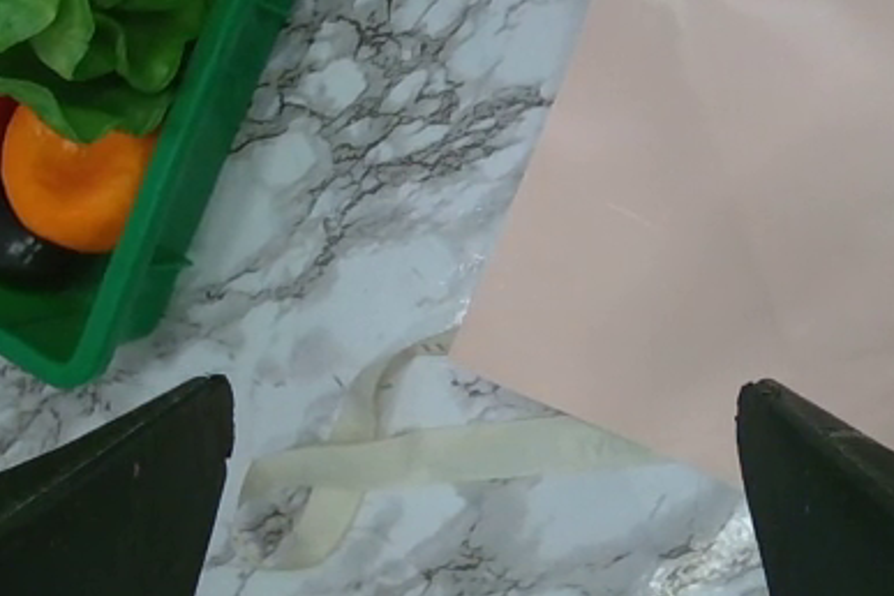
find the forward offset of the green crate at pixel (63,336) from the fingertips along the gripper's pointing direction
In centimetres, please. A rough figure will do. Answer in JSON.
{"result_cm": 16}
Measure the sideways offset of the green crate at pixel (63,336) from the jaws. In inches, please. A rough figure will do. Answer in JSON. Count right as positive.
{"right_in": -8}
